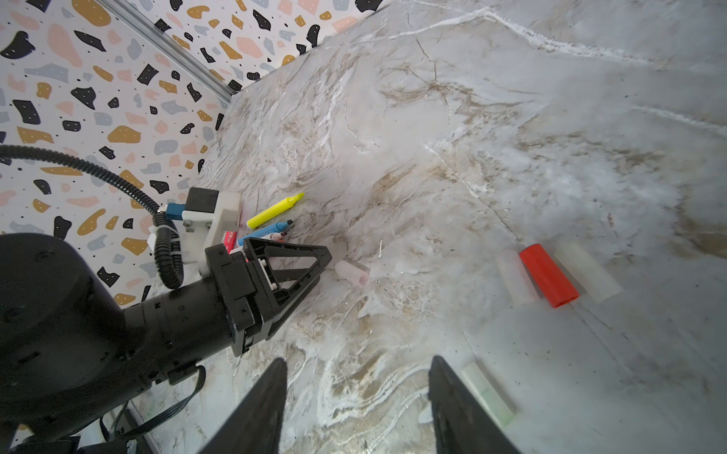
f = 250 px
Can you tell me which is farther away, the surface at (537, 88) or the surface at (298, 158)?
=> That would be the surface at (298, 158).
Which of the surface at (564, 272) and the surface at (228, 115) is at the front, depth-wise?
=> The surface at (564, 272) is the nearer one.
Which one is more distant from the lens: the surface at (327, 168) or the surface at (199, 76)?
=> The surface at (199, 76) is further.
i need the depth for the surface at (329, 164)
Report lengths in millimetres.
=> It's about 369 mm away.
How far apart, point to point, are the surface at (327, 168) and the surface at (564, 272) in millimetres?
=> Straight line: 289 mm.
